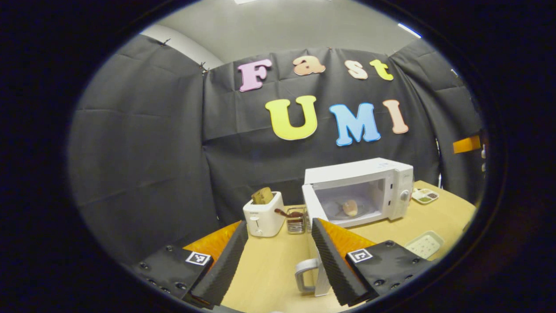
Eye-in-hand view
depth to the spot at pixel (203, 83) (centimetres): 95.0
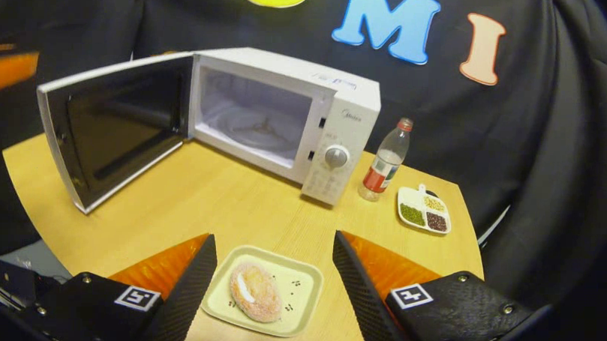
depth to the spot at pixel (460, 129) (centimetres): 75.3
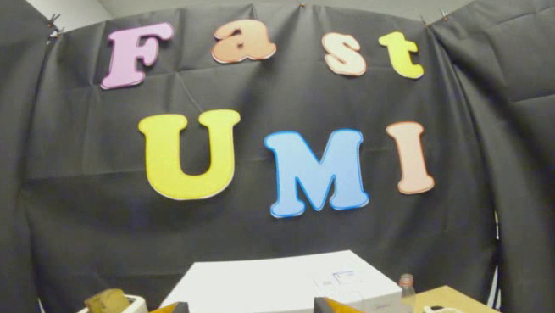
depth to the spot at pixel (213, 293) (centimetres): 45.0
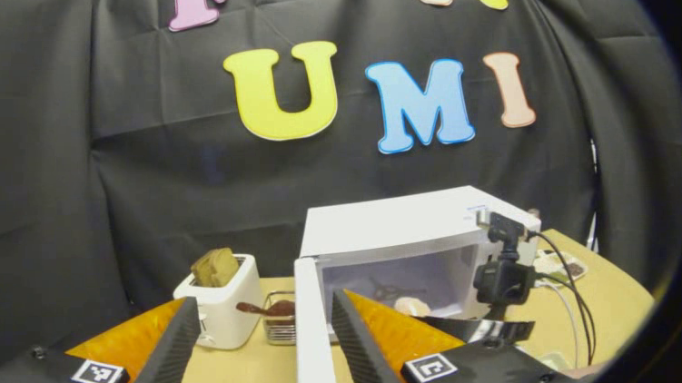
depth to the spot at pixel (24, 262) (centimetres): 37.5
